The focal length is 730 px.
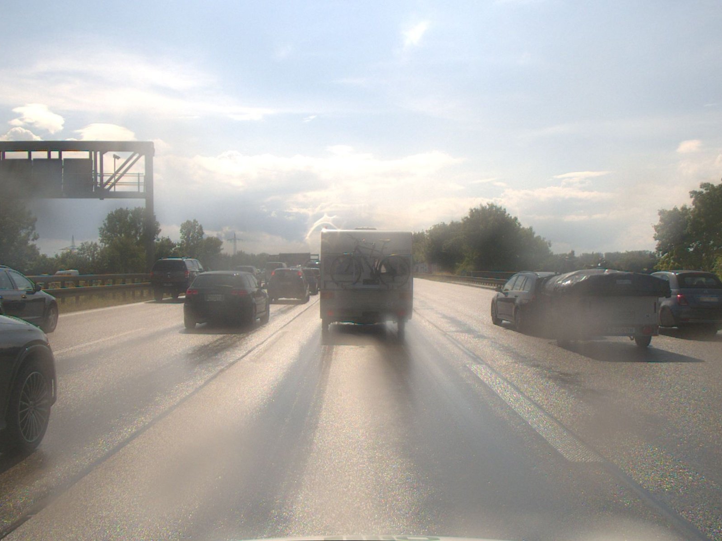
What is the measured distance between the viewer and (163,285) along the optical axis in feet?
103

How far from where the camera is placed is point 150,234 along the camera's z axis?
39400mm

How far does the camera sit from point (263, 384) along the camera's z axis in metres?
9.42

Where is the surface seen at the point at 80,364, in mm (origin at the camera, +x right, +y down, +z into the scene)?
(-4356, 1393, 11243)

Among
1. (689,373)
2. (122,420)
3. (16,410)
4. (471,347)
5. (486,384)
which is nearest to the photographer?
(16,410)

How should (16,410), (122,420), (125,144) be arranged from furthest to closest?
(125,144) > (122,420) > (16,410)

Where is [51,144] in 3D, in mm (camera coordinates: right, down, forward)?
(-16899, -6585, 39370)

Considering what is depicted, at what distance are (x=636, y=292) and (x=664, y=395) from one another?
4735mm

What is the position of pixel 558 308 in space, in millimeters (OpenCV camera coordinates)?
(4232, 783, 15736)

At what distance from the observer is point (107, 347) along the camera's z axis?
1369 centimetres

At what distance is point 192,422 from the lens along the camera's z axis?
282 inches

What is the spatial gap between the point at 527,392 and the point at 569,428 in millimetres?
1992

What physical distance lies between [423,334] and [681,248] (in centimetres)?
2818

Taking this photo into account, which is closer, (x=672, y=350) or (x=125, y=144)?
(x=672, y=350)

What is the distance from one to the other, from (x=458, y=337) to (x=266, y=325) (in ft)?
18.0

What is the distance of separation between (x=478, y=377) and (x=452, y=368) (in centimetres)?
121

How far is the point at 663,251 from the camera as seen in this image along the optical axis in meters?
44.2

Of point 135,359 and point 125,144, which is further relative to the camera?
point 125,144

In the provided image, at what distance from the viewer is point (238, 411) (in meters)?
7.65

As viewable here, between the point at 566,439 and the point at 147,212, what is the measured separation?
1410 inches

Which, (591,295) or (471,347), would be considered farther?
(471,347)

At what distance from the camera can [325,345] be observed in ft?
54.2

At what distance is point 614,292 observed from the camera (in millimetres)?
13302
